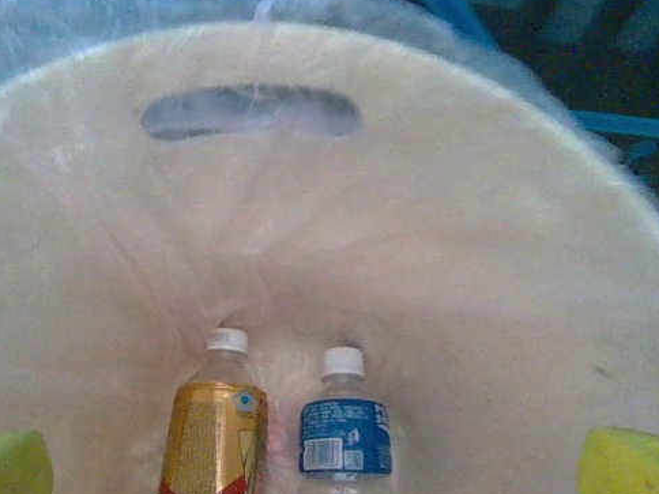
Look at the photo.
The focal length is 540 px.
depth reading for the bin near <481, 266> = 22.9 centimetres
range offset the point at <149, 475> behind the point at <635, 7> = 6.7 centimetres
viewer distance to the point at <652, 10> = 30.1 centimetres
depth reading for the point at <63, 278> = 22.3 centimetres
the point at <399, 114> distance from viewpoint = 20.7 centimetres
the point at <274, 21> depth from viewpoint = 18.3 centimetres
